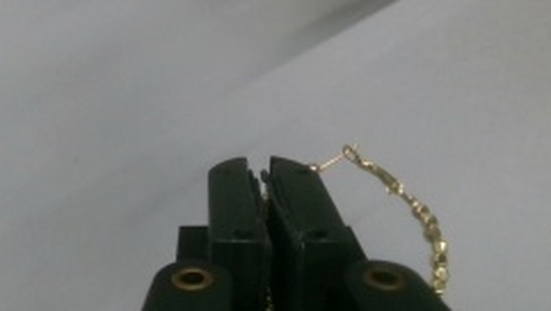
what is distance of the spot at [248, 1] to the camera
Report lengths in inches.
7.9
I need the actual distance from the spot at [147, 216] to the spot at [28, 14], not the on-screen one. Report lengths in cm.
9.6
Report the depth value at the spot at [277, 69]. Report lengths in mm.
186
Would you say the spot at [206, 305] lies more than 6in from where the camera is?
no
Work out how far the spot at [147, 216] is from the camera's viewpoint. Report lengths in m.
0.153
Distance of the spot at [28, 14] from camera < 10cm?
no
